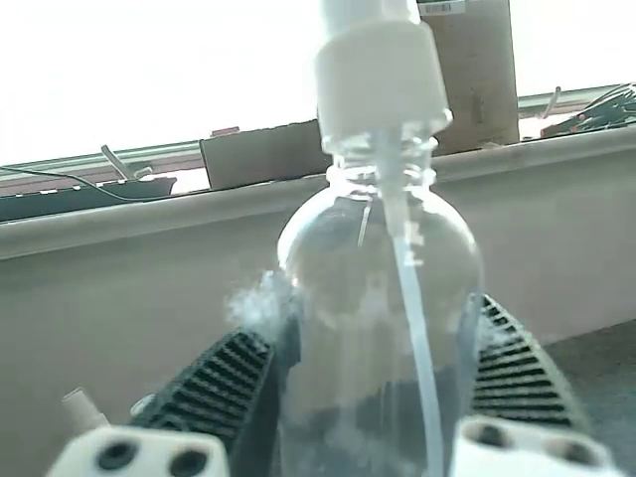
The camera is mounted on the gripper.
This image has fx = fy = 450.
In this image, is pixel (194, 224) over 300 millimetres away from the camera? Yes
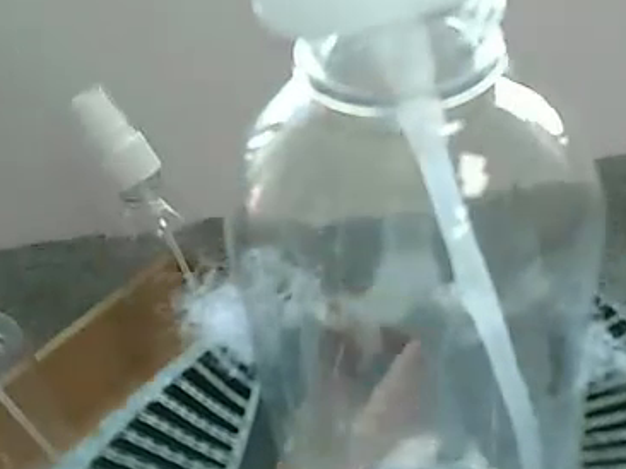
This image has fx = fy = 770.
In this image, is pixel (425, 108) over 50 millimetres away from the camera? Yes
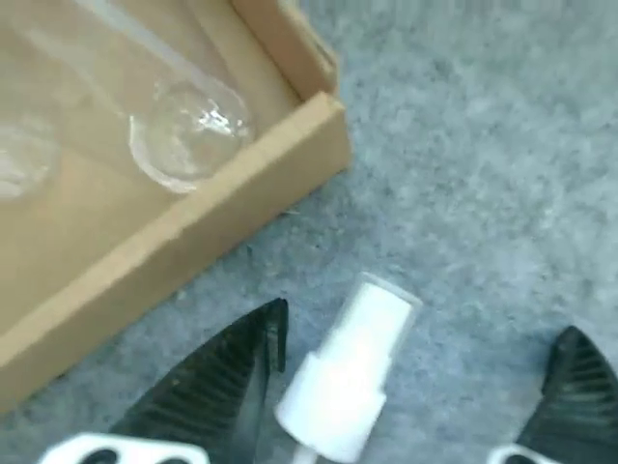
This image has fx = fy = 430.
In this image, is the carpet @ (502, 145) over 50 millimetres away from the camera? Yes
